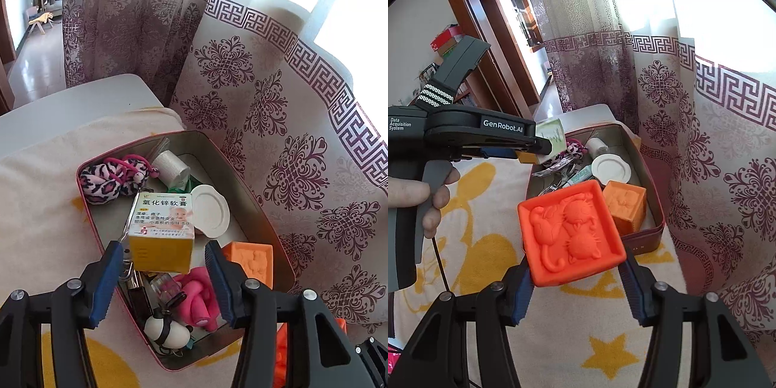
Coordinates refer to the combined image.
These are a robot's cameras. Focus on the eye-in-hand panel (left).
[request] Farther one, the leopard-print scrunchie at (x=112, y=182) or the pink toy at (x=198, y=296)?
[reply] That's the leopard-print scrunchie.
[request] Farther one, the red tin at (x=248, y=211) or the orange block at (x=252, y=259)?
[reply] That's the red tin.
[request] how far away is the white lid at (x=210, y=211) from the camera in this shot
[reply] The camera is 24.1 centimeters from the white lid at (x=210, y=211).
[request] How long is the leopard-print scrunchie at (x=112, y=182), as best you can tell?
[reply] Looks like 9.0 centimeters.
